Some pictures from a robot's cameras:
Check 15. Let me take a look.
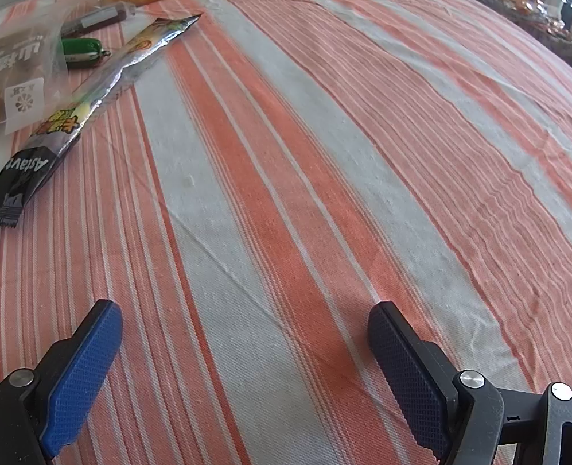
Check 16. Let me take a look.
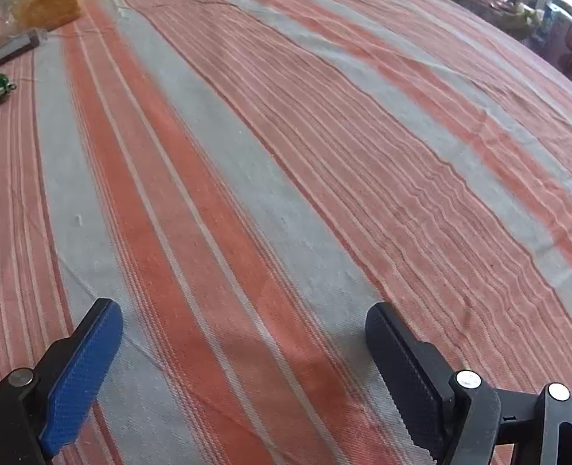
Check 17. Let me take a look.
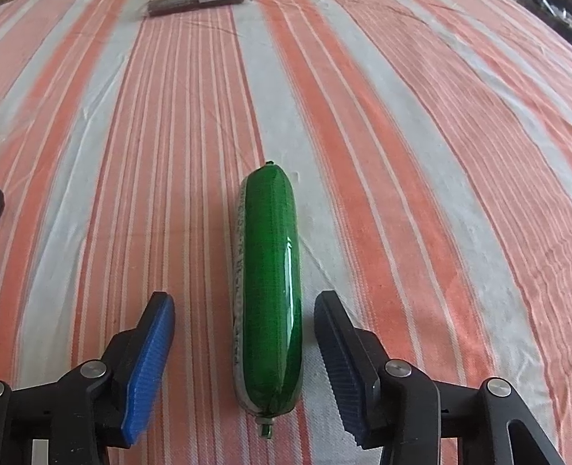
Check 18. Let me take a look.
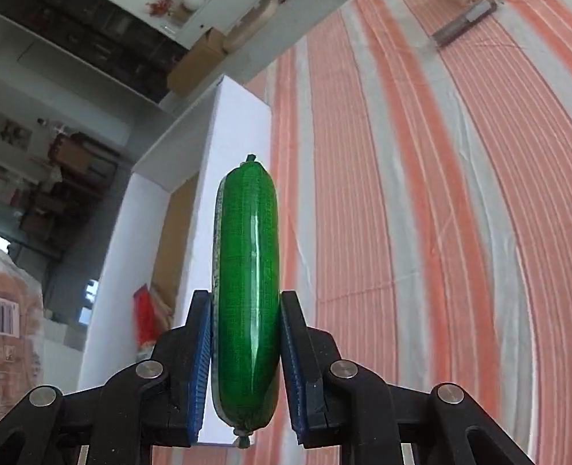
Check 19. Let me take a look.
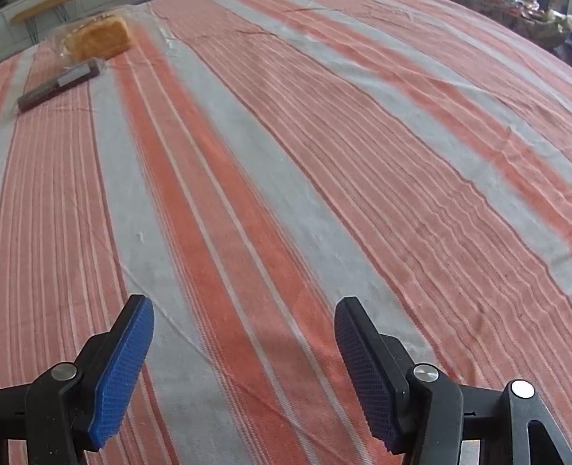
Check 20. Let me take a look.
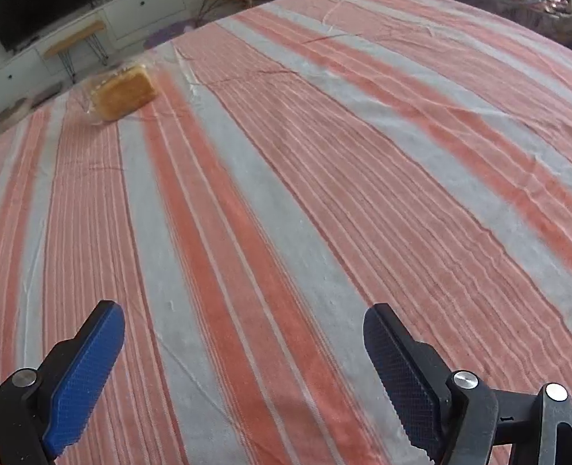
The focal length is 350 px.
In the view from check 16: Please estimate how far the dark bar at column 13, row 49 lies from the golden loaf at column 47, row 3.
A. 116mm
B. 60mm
B

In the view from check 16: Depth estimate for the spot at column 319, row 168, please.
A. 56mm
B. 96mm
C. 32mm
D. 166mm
D

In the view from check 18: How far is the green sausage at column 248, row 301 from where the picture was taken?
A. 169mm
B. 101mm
B

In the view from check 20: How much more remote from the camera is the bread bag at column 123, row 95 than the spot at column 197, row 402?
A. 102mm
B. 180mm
B

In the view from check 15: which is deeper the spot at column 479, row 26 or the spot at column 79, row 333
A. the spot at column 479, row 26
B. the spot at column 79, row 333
A

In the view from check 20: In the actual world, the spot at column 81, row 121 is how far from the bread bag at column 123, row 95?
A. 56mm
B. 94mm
B

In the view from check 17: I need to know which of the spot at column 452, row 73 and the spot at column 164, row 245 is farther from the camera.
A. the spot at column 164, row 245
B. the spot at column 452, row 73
B

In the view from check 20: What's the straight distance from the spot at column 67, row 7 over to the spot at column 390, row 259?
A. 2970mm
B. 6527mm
A

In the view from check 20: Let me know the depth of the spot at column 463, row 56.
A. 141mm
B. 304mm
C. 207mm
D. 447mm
B

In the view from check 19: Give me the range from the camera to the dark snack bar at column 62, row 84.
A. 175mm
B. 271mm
B

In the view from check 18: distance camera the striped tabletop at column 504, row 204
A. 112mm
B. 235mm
B

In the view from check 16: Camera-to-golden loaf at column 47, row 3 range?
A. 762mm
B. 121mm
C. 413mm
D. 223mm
D

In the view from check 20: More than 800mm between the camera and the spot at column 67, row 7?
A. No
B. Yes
B

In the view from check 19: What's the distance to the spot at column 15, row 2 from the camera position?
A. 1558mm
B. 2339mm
A

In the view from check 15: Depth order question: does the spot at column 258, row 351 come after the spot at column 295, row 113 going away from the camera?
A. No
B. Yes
A

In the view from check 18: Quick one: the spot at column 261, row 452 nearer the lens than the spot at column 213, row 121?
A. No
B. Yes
B

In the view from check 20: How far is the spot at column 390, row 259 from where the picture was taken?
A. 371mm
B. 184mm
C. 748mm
B

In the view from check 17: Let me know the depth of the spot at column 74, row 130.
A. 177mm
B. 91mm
A

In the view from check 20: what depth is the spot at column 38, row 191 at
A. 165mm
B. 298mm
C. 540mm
B

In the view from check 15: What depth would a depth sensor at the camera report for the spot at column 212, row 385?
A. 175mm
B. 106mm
B

